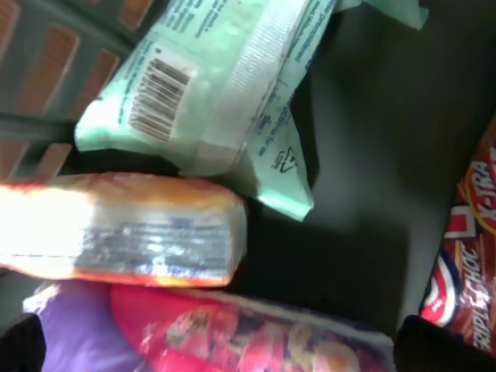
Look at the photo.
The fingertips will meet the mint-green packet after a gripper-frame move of 0 in to the left, 2 in up and 2 in forward.
